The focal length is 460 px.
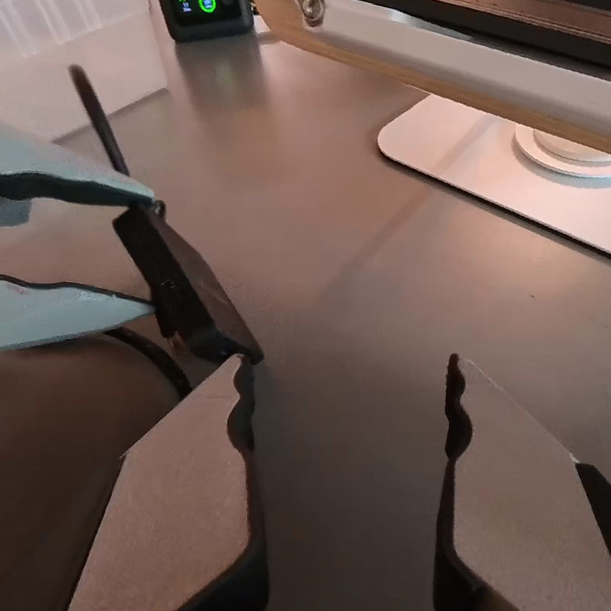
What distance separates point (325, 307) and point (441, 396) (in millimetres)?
76

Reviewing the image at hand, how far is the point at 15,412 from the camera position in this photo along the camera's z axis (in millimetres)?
219

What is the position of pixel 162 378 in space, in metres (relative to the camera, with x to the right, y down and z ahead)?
(-0.065, 0.036, 0.222)

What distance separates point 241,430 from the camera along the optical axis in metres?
0.103

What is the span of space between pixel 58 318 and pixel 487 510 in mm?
145

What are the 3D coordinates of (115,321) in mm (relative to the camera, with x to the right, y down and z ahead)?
(-65, 8, 172)

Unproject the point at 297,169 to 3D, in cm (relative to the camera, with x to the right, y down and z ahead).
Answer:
(-0.2, -8.3, 32.9)

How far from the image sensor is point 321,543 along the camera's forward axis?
6.20 inches

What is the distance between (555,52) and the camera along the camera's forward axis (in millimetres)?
179

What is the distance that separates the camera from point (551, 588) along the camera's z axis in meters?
0.057

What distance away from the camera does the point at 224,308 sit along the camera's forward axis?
7.66 inches

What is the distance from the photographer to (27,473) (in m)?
0.196

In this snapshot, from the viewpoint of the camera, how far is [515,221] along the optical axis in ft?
0.879

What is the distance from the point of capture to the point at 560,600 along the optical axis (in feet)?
0.183
